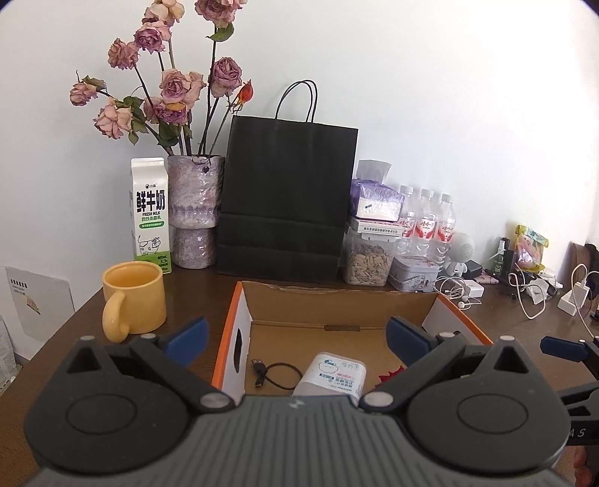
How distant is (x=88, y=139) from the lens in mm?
561

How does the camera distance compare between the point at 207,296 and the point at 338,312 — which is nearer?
the point at 338,312

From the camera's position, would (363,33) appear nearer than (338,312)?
No

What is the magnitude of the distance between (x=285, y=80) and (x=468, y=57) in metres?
0.546

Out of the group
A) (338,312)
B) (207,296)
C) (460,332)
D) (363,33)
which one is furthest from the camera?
(363,33)

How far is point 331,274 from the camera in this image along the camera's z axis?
0.590 m

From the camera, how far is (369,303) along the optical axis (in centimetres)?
42.0

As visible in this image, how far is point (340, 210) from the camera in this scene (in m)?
0.548

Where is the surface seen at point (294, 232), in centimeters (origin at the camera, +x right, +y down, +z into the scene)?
(-0.6, -3.6, 56.3)

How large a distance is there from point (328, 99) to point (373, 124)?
123 mm

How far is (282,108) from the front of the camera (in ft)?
1.898

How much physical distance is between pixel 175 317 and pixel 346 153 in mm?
424

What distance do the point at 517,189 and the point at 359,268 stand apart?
626 millimetres

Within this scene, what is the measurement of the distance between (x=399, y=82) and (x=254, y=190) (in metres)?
0.454

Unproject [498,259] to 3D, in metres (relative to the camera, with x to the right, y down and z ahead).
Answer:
(0.625, 0.029, 0.707)

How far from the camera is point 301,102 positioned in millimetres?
578

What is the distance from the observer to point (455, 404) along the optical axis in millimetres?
51

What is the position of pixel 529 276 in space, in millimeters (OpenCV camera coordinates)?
(748, 84, 666)

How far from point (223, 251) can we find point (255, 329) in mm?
221

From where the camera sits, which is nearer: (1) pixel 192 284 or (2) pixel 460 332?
(2) pixel 460 332

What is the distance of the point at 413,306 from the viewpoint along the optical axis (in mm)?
429

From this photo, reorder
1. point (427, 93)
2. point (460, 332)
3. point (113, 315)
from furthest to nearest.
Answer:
1. point (427, 93)
2. point (460, 332)
3. point (113, 315)

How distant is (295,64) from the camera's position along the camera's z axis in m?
0.553
